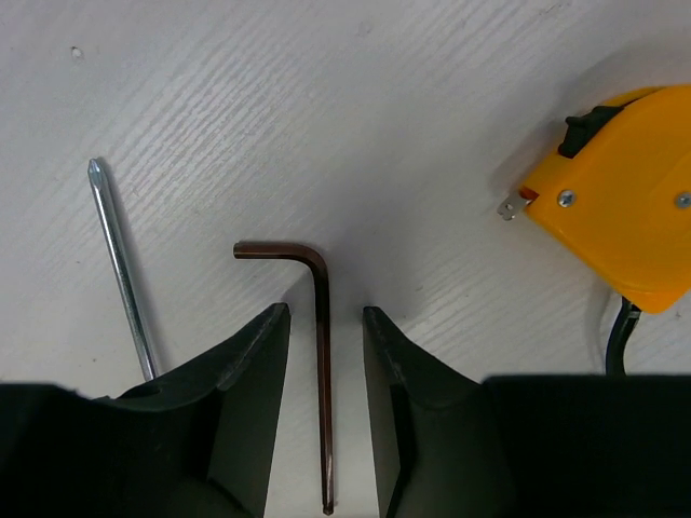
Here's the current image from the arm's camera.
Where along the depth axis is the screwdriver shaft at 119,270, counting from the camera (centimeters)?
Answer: Around 14.3 centimeters.
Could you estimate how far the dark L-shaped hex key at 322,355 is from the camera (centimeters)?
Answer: Around 15.4 centimeters.
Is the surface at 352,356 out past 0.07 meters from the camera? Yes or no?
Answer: Yes.
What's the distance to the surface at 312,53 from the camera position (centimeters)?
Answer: Around 11.6 centimeters.
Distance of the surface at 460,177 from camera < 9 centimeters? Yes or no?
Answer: No.
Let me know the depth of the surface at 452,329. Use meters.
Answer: Around 0.149 meters.
